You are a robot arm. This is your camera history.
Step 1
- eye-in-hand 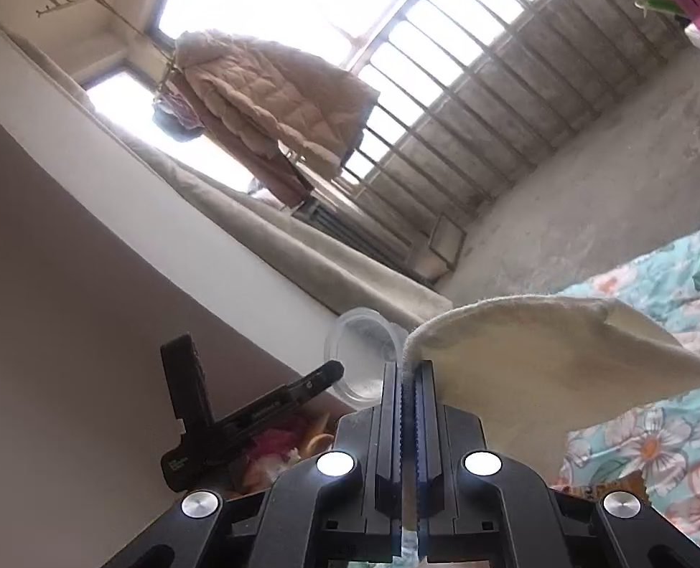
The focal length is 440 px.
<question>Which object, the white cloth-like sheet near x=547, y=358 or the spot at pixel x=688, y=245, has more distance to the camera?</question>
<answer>the spot at pixel x=688, y=245</answer>
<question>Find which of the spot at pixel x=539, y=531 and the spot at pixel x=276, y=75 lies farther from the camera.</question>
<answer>the spot at pixel x=276, y=75</answer>
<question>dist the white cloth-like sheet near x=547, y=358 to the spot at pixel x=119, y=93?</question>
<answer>288.0 cm</answer>
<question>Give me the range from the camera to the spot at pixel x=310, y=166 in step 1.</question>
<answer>182.1 cm</answer>
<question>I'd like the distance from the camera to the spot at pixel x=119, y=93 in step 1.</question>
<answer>228.1 cm</answer>
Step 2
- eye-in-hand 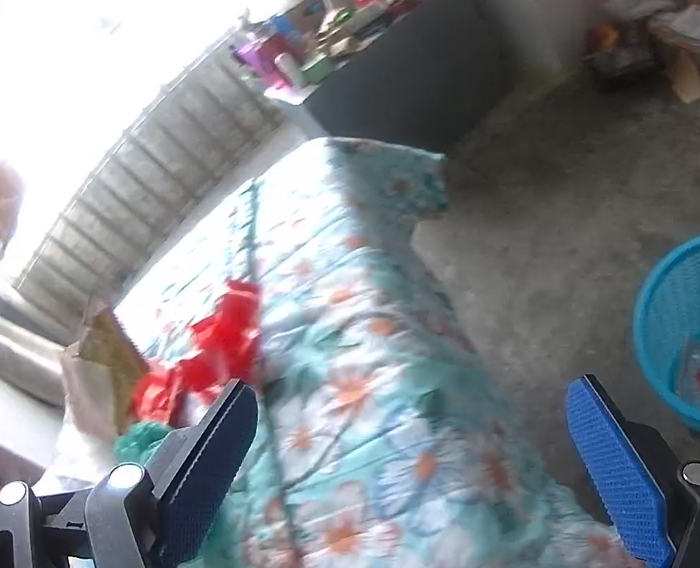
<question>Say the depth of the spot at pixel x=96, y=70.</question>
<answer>178.0 cm</answer>
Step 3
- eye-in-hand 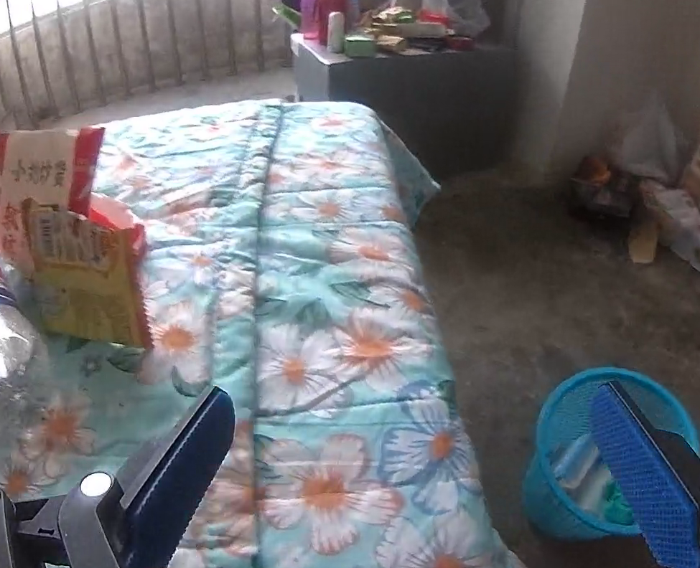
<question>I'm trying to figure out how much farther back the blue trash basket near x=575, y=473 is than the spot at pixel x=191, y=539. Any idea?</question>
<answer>36.4 cm</answer>
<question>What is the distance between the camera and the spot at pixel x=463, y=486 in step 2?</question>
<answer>20.8 cm</answer>
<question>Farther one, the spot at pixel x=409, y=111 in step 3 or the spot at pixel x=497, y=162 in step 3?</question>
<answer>the spot at pixel x=497, y=162 in step 3</answer>
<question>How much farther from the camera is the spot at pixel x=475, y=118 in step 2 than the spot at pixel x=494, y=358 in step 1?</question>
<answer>102.5 cm</answer>
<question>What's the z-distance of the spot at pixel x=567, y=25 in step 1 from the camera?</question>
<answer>154.7 cm</answer>
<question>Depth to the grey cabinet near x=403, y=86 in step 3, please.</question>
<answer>101.3 cm</answer>
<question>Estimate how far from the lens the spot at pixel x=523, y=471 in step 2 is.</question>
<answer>25.5 cm</answer>
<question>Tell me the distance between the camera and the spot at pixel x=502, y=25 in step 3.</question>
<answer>119.0 cm</answer>
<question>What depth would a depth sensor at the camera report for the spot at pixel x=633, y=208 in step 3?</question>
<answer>103.0 cm</answer>
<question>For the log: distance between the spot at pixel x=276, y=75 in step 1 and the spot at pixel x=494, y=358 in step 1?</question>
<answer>199.6 cm</answer>
